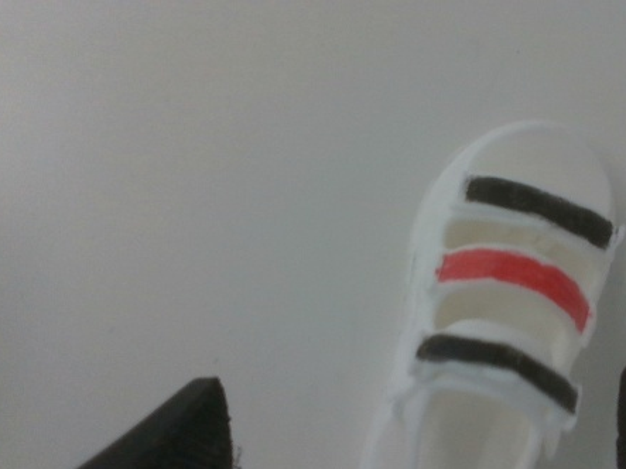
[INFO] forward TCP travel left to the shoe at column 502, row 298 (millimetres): 39
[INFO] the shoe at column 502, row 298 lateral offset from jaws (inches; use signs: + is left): -0.7
